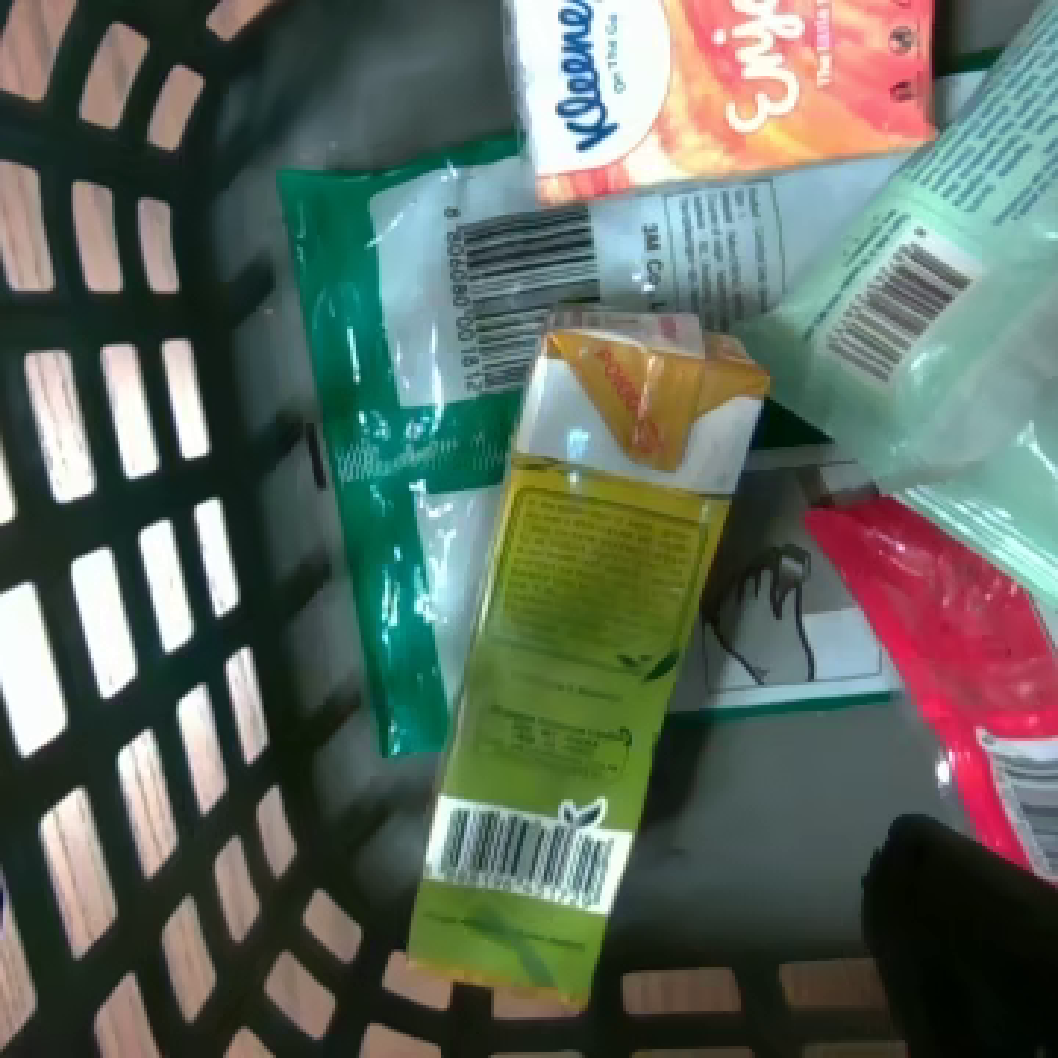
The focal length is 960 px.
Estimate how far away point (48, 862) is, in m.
0.15
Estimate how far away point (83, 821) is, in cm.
15.8
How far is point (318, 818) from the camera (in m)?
0.24
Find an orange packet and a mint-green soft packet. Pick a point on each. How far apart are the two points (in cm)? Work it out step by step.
Orange packet: at (674, 89), depth ≈ 16.5 cm
Mint-green soft packet: at (1009, 245), depth ≈ 16.5 cm
Offset across the image ≈ 6.5 cm
Depth offset = 16.5 - 16.5 = 0.0 cm
Straight-line distance = sqrt(offset across the image^2 + depth offset^2) = sqrt(6.5^2 + 0.0^2) = 6.5 cm
